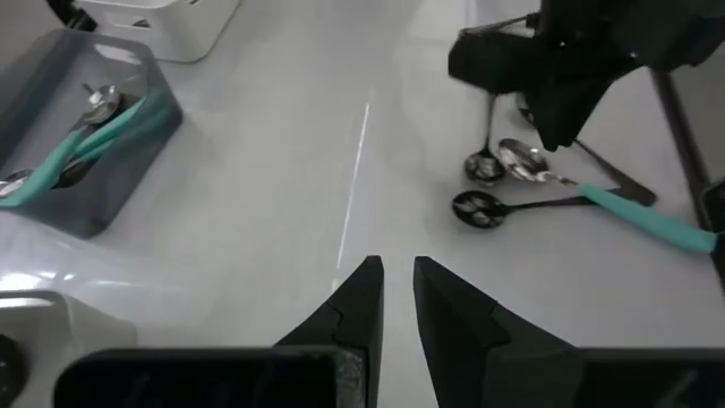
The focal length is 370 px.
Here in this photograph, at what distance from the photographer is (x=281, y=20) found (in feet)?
1.61

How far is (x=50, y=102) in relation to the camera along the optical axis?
0.44 metres

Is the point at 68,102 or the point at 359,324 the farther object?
the point at 68,102

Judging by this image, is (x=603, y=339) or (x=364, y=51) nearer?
(x=603, y=339)

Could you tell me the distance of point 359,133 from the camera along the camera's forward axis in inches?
15.66

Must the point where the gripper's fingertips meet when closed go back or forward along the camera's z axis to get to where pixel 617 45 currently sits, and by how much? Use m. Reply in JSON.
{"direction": "forward", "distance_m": 0.115}

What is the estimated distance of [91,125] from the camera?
41.6 cm

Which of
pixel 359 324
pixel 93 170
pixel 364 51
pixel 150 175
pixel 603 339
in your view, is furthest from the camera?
pixel 364 51

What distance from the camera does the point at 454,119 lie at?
0.40 m

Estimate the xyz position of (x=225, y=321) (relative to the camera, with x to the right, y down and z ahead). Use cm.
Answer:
(-12.1, 9.8, 31.6)

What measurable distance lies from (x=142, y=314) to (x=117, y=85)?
0.927 feet

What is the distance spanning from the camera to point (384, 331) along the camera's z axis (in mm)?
303

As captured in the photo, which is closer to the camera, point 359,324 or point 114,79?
point 359,324

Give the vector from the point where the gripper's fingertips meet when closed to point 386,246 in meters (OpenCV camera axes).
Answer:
(0.009, 0.017, 0.227)

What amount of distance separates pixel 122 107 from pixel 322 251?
1.023ft

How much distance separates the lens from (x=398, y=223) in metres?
0.35

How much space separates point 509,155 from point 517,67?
0.502ft

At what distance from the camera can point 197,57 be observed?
46.4cm

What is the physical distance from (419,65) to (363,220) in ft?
0.70

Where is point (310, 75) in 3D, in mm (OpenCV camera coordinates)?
(-66, -159, 442)

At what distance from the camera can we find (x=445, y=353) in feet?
0.25

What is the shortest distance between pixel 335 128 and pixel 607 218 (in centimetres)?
28.1

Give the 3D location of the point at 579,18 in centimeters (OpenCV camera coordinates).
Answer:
(13.5, -12.0, 23.0)

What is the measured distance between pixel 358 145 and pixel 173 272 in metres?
0.22

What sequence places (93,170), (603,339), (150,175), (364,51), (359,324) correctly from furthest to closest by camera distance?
(364,51), (150,175), (93,170), (603,339), (359,324)

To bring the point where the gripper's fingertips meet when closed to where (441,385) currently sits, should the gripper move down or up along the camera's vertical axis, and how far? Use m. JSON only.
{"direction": "down", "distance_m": 0.020}

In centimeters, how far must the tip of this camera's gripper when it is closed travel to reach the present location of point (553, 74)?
20.9
